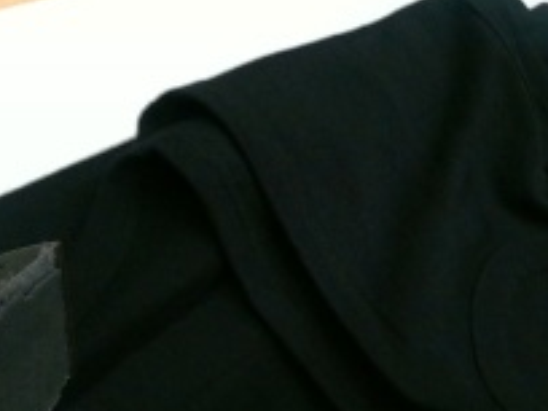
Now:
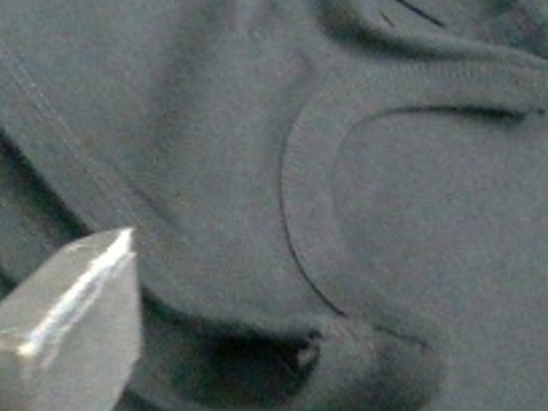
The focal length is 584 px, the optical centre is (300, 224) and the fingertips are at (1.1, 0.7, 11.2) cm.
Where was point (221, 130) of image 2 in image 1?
[432, 274]
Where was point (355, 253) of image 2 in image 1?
[524, 377]
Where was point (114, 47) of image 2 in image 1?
[363, 207]
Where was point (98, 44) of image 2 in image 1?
[354, 205]
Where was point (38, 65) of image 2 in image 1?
[322, 218]
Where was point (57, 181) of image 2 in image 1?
[333, 300]
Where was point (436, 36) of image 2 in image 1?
out of view
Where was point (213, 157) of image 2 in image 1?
[427, 293]
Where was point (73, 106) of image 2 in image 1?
[340, 247]
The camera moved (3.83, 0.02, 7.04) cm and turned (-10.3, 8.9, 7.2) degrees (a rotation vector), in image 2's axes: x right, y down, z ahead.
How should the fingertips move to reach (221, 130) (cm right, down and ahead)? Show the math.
In image 1: (432, 274)
Lens distortion: small
Without the rotation = (432, 274) rotated by (10.3, -8.9, -7.2) degrees = (338, 158)
Disparity in x = 338 - 221 = 117 px
Pixels from centre = 338 - 300 = 38 px
Depth = (focal length × move right - pixels from centre × move ahead) / disparity = (584 × 3.83 - 38 × 7.04) / 117 = (2236.72 - 267.52) / 117 = 1969.2 / 117 = 16.8 cm
Right of the camera = (x - centre x) × depth / focal length = (221 - 300) × 16.8 / 584 = -2.3 cm
Down from the camera = (y - centre y) × depth / focal length = (130 - 224) × 16.8 / 584 = -2.7 cm
Offset = (right, down, depth) - fingertips = (-2.3, -2.7, 16.8) - (1.1, 0.7, 11.2) = (-3.4, -3.4, 5.6) cm
If I closed now, would that point be between the fingertips? no
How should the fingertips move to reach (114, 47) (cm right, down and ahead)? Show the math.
In image 1: (363, 207)
Lens distortion: small
Without the rotation = (363, 207) rotated by (10.3, -8.9, -7.2) degrees = (263, 98)
Disparity in x = 263 - 114 = 149 px
Pixels from centre = 263 - 300 = -37 px
Depth = (focal length × move right - pixels from centre × move ahead) / disparity = (584 × 3.83 - (-37) × 7.04) / 149 = (2236.72 - (-260.48)) / 149 = 2497.2 / 149 = 16.8 cm
Right of the camera = (x - centre x) × depth / focal length = (114 - 300) × 16.8 / 584 = -5.4 cm
Down from the camera = (y - centre y) × depth / focal length = (47 - 224) × 16.8 / 584 = -5.1 cm
Offset = (right, down, depth) - fingertips = (-5.4, -5.1, 16.8) - (1.1, 0.7, 11.2) = (-6.5, -5.8, 5.6) cm
If I closed now, would that point be between the fingertips? no
